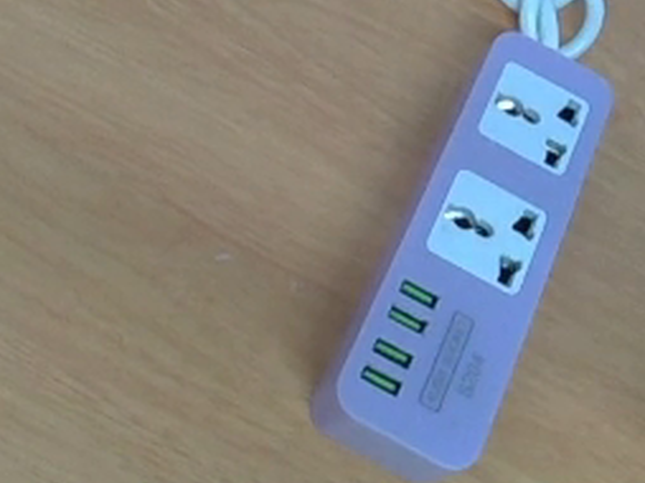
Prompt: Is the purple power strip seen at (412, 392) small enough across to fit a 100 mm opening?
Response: Yes

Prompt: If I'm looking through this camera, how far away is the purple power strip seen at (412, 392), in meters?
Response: 0.300

